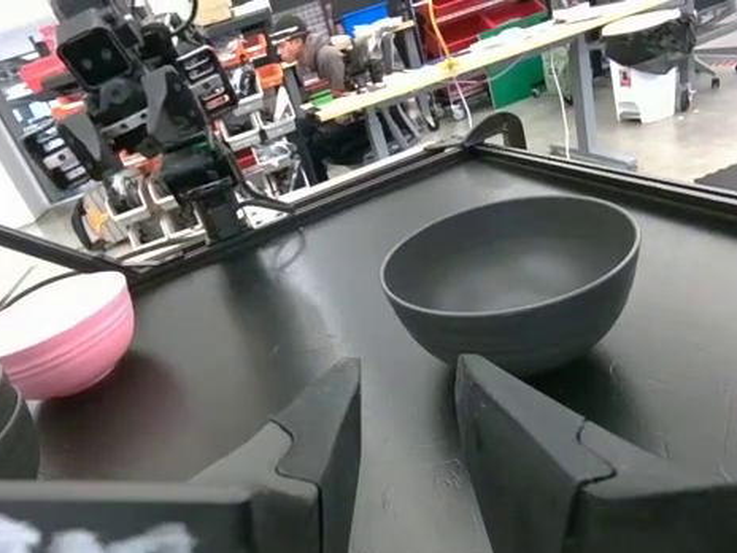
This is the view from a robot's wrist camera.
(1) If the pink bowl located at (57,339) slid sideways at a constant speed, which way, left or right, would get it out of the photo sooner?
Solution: left
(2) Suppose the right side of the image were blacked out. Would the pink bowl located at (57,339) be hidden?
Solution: no
